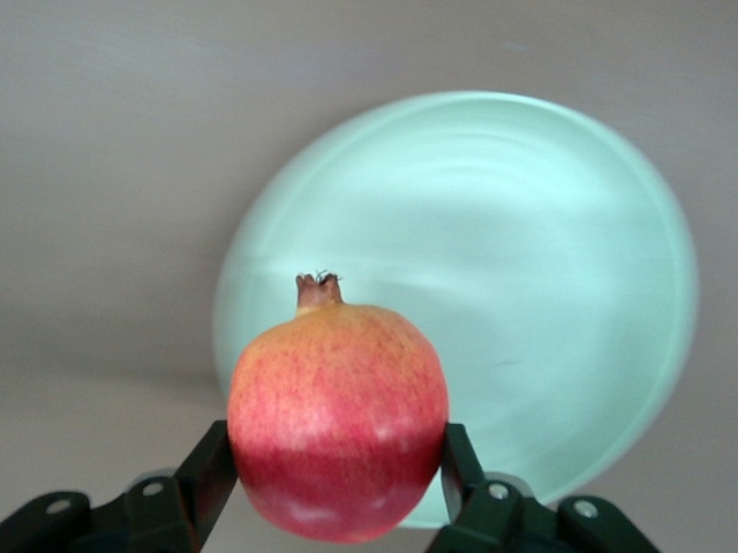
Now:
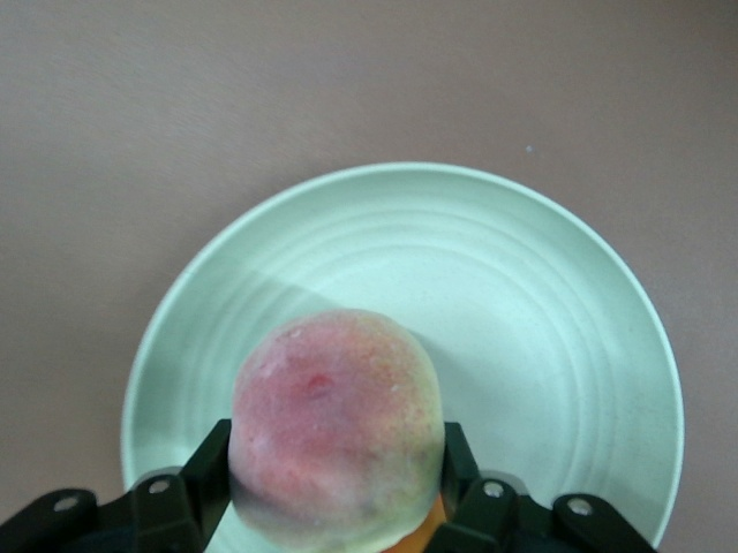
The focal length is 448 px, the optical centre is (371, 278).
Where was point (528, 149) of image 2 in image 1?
[515, 49]
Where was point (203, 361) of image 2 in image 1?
[281, 313]
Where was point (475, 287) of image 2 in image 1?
[491, 192]
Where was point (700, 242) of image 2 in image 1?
[688, 95]
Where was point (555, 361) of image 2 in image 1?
[571, 237]
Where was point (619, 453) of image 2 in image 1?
[636, 298]
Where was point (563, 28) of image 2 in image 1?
out of view
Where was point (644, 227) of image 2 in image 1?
[633, 95]
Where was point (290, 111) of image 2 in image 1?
[287, 74]
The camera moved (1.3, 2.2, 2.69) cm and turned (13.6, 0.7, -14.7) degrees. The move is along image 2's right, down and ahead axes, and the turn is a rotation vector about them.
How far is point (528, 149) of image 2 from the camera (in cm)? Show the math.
Match in image 1: (515, 49)
Lens distortion: small
Without the rotation = (515, 49) rotated by (-13.6, -0.7, 14.7) degrees = (535, 209)
Parallax in y = 209 - 149 = 60 px
Pixels from centre = 209 - 278 = -69 px
Depth = (focal length · move down - pixels from centre · move ahead) / parallax = (448 · 2.2 - (-69) · 2.69) / 60 = (985.6 - (-185.61)) / 60 = 1171.21 / 60 = 19.5 cm
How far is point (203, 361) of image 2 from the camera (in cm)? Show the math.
Match in image 1: (281, 313)
Lens distortion: small
Without the rotation = (281, 313) rotated by (-13.6, -0.7, 14.7) degrees = (251, 397)
Parallax in x = 251 - 203 = 48 px
Pixels from centre = 251 - 371 = -120 px
Depth = (focal length · move right - pixels from centre · move ahead) / parallax = (448 · 1.3 - (-120) · 2.69) / 48 = (582.4 - (-322.8)) / 48 = 905.2 / 48 = 18.9 cm
